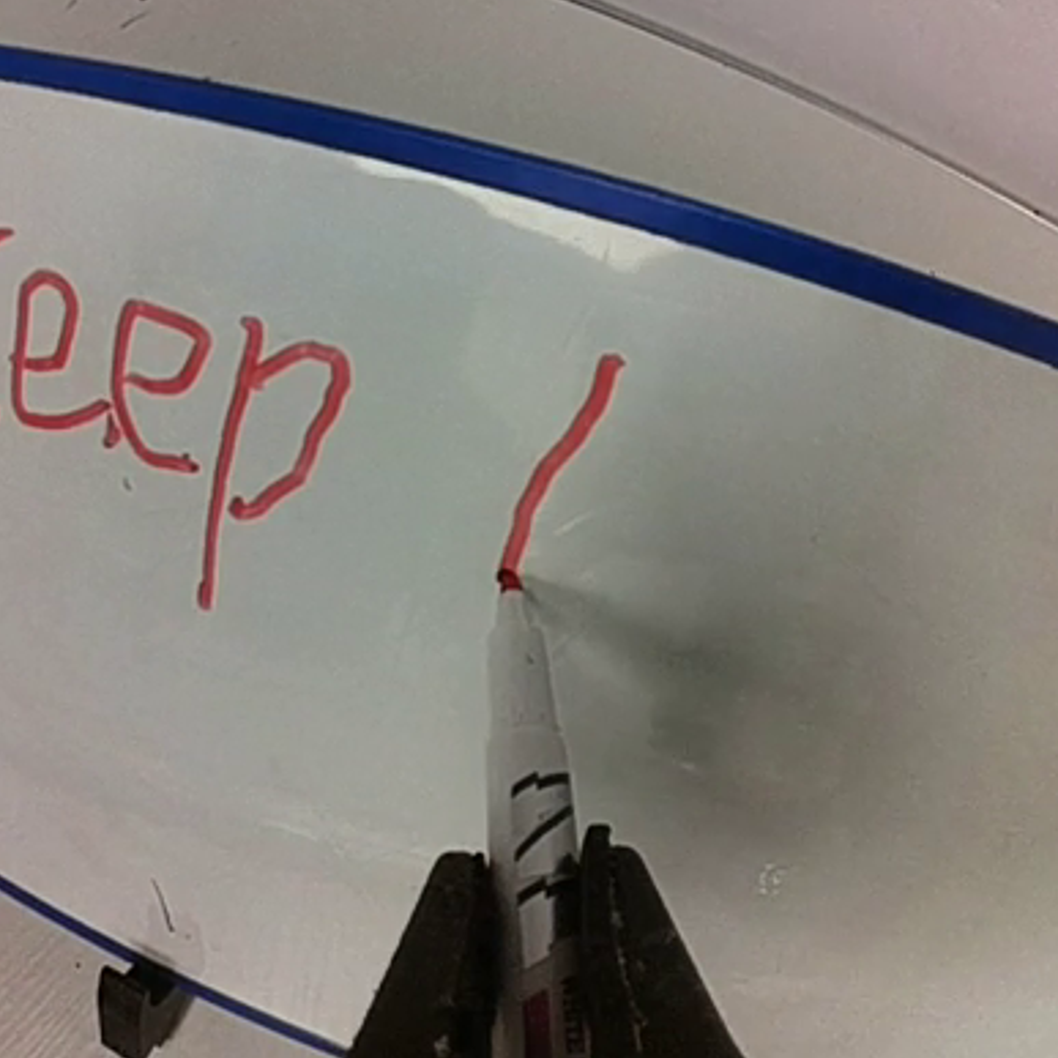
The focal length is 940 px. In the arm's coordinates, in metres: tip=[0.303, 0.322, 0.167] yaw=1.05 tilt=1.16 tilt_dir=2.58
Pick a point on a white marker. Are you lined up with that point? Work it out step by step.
White marker: pixel (537, 1037)
Going straight down, the gripper lands at: (554, 890)
Error right in the picture ≈ -0.003 m
Error up in the picture ≈ -0.017 m
Picture right, in the arm's axes = (cos(yaw), sin(yaw)) = (cos(1.05), sin(1.05)) = (0.498, 0.867)
Picture up, in the arm's axes = (-sin(yaw), cos(yaw)) = (-0.867, 0.498)
Move = error right × picture right + error up × picture up = -0.003 × (0.498, 0.867) + (-0.017) × (-0.867, 0.498) = (0.013, -0.011) m
Goal = tip + move = (0.303, 0.322) + (0.013, -0.011) = (0.316, 0.311) m
Length of the move = √(0.013² + (-0.011)²) = 0.017 m
Lined up (within 0.02 m)? 0.017 < 0.02, so yes
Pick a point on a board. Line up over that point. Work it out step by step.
Board: pixel (925, 591)
Going straight down, the gripper lands at: (554, 890)
Error right in the picture ≈ 0.056 m
Error up in the picture ≈ 0.041 m
Picture right, in the arm's axes = (cos(yaw), sin(yaw)) = (cos(1.05), sin(1.05)) = (0.498, 0.867)
Picture up, in the arm's axes = (-sin(yaw), cos(yaw)) = (-0.867, 0.498)
Move = error right × picture right + error up × picture up = 0.056 × (0.498, 0.867) + 0.041 × (-0.867, 0.498) = (-0.008, 0.069) m
Goal = tip + move = (0.303, 0.322) + (-0.008, 0.069) = (0.295, 0.391) m
Length of the move = √((-0.008)² + 0.069²) = 0.069 m
Lined up already (within 0.02 m)? 0.069 ≥ 0.02, so no
